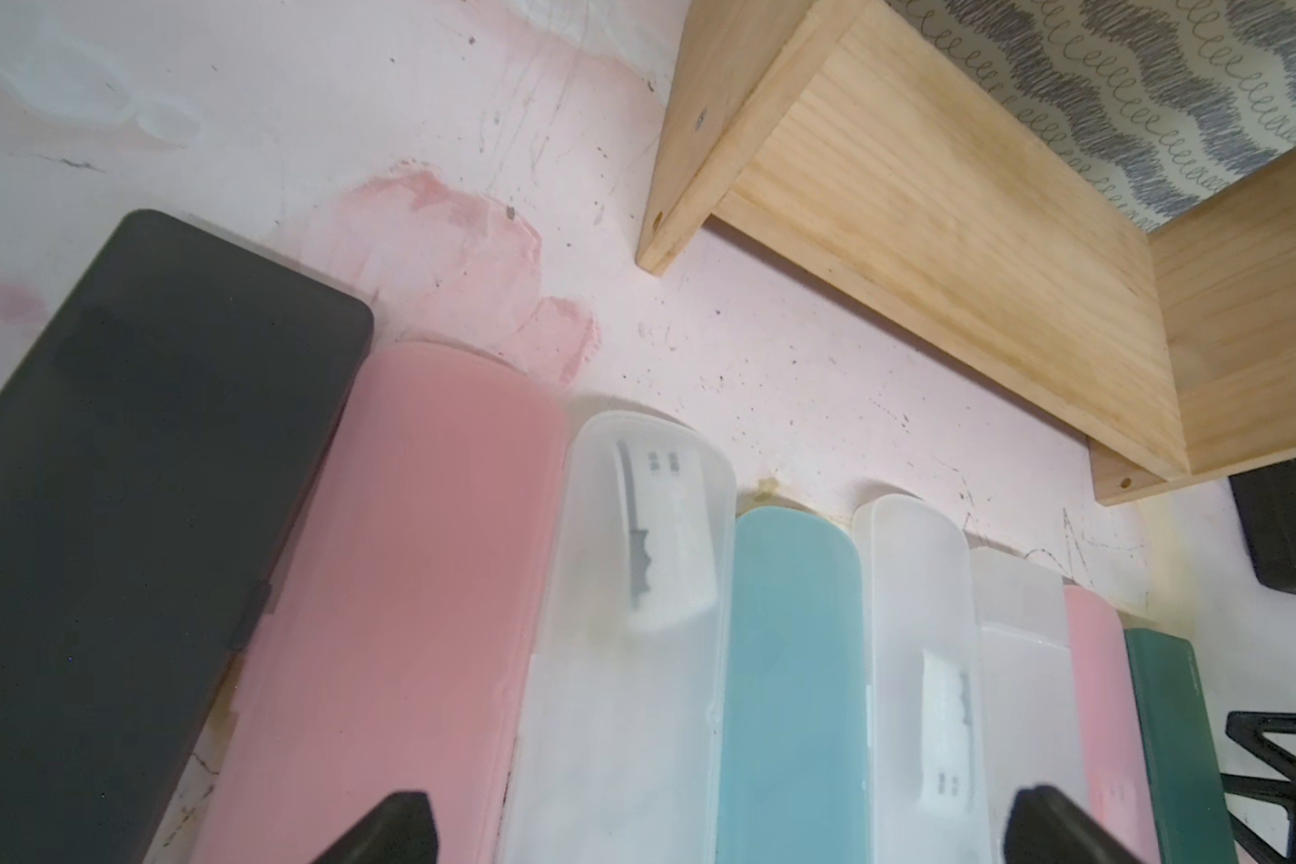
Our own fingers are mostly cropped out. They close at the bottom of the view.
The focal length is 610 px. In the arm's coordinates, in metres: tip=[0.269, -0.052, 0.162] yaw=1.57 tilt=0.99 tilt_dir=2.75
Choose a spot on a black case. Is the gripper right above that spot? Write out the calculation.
Black case: pixel (79, 561)
Going straight down, the gripper lands at: (523, 794)
Error right in the picture ≈ -0.120 m
Error up in the picture ≈ 0.051 m
Picture right, in the arm's axes = (cos(yaw), sin(yaw)) = (cos(1.57), sin(1.57)) = (0.001, 1.000)
Picture up, in the arm's axes = (-sin(yaw), cos(yaw)) = (-1.000, 0.001)
Move = error right × picture right + error up × picture up = -0.120 × (0.001, 1.000) + 0.051 × (-1.000, 0.001) = (-0.051, -0.120) m
Goal = tip + move = (0.269, -0.052) + (-0.051, -0.120) = (0.218, -0.172) m
Length of the move = √((-0.051)² + (-0.120)²) = 0.130 m
Lined up (within 0.02 m)? 0.130 ≥ 0.02, so no
